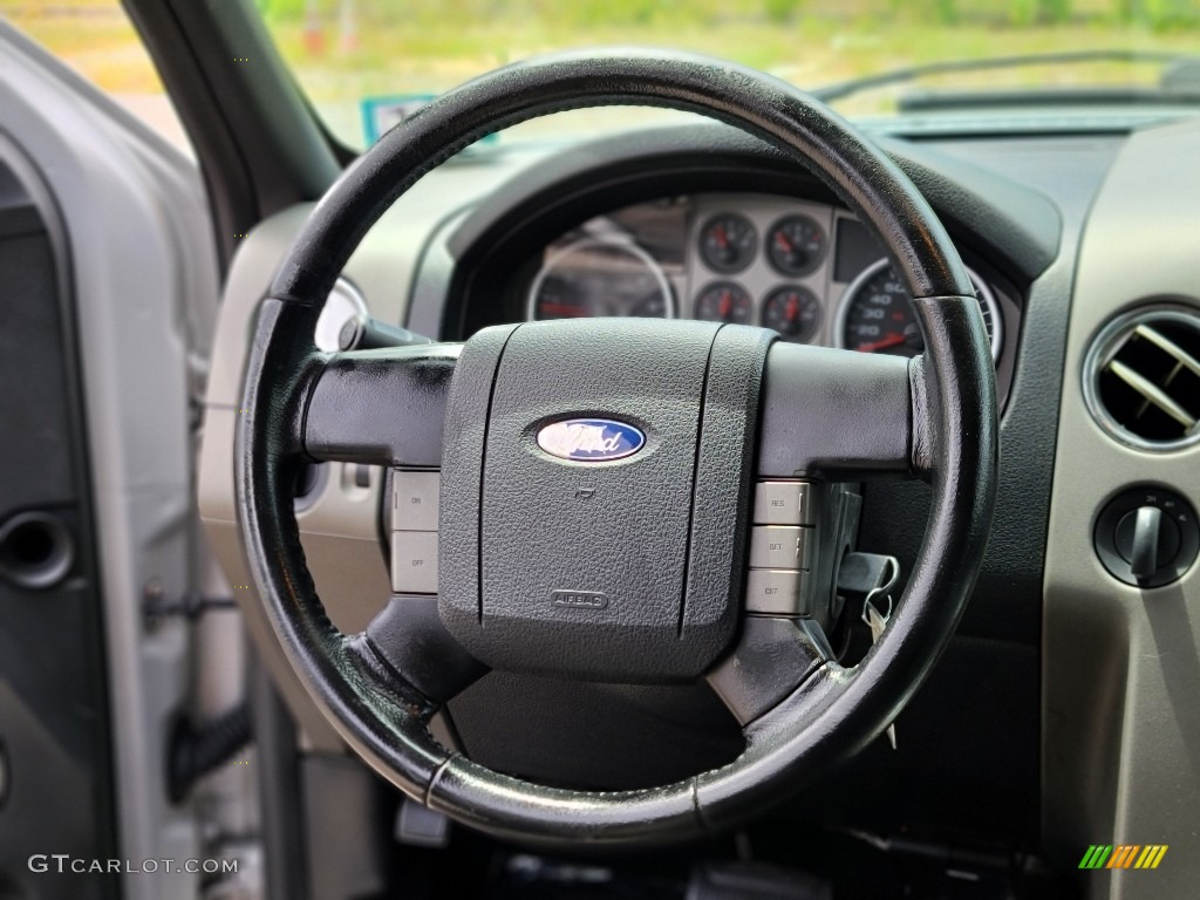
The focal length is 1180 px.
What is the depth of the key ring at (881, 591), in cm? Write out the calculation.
Edge pixels: (889, 556), (873, 636)
Real size ≈ 6.1 cm
Apparent size = √((889 − 873)² + (636 − 556)²) = 82 px
Distance from the camera = focal length × real size / apparent size = 1180 × 6.1 / 82 = 87.8 cm
